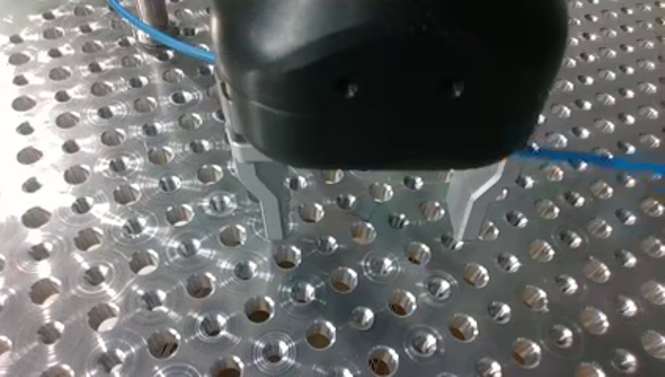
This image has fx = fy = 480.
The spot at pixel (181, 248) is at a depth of 156 mm.
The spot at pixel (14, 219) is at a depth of 156 mm.
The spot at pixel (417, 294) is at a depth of 155 mm.
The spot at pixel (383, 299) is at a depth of 153 mm.
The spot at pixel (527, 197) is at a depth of 185 mm.
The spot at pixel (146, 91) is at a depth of 196 mm.
